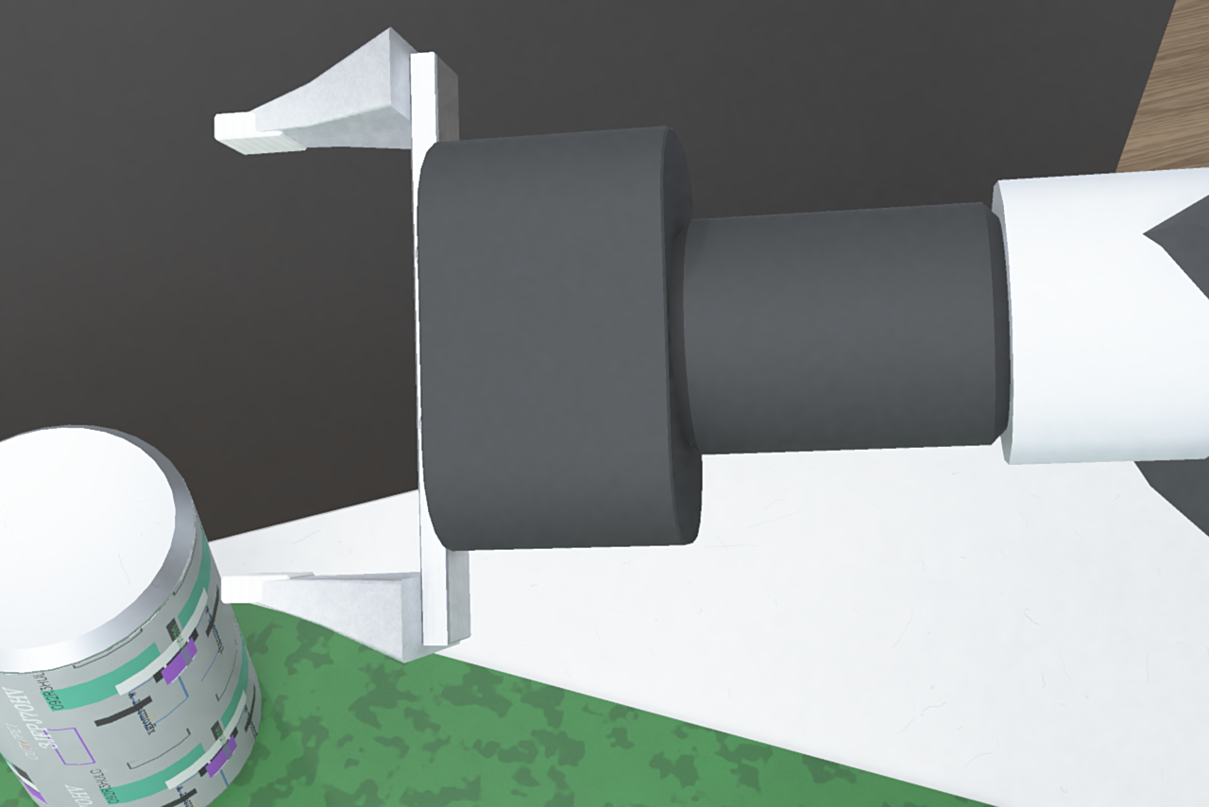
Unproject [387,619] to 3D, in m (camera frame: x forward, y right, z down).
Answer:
(0.318, -0.043, 0.043)

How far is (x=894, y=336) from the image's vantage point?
0.984 feet

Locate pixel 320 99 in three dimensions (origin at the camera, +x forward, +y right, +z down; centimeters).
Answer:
(33.5, -5.9, -6.3)

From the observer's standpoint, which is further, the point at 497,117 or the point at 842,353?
the point at 497,117

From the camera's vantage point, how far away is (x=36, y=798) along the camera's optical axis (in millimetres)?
462

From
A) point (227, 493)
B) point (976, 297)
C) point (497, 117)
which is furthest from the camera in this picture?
point (227, 493)

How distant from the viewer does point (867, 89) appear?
80.9 centimetres

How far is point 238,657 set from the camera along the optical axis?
459 millimetres

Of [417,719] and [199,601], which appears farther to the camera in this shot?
[417,719]

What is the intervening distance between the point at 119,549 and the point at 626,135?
176mm

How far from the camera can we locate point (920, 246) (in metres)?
0.304

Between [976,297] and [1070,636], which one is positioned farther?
[1070,636]

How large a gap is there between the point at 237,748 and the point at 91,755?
0.183 ft

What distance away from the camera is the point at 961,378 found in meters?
0.300

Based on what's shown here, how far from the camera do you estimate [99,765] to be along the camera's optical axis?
42.9 centimetres

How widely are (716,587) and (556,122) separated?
1.024ft

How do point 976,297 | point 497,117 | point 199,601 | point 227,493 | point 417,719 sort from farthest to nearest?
point 227,493
point 497,117
point 417,719
point 199,601
point 976,297

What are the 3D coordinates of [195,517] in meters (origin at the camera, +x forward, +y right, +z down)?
(0.415, -0.106, 0.029)

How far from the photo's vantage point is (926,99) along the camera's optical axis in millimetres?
828

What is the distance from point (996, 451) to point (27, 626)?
32.6 centimetres

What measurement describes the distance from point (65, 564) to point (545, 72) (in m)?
0.402

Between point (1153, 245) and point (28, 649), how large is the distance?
27.1cm

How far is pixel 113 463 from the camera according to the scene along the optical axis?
0.418 meters
